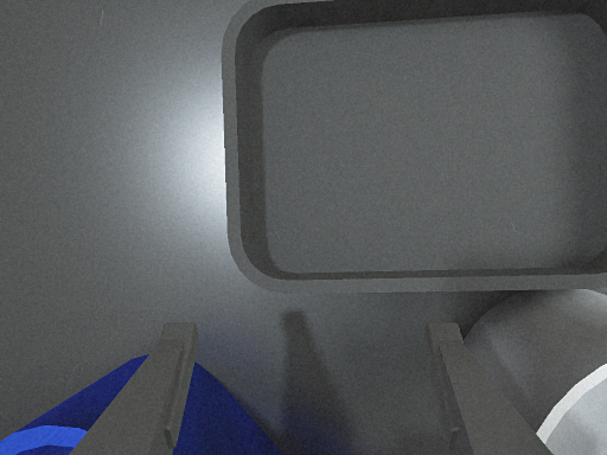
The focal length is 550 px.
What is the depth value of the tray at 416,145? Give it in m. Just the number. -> 0.237
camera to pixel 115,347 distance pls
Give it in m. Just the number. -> 0.256
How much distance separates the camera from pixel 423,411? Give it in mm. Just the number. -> 242
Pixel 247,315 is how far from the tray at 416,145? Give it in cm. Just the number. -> 10.6
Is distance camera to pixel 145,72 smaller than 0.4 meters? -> yep
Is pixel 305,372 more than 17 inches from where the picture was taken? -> nope
